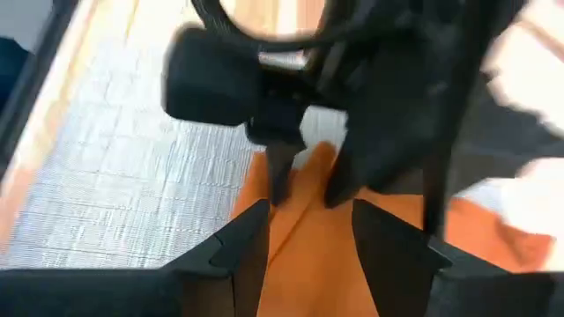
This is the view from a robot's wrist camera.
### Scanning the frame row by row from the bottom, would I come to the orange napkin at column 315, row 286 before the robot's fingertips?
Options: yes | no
yes

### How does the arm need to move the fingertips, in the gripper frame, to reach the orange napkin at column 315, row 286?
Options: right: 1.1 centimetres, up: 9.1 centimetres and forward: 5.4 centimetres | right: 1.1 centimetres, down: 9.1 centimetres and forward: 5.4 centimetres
right: 1.1 centimetres, down: 9.1 centimetres and forward: 5.4 centimetres

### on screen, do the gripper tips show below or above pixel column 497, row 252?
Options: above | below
above

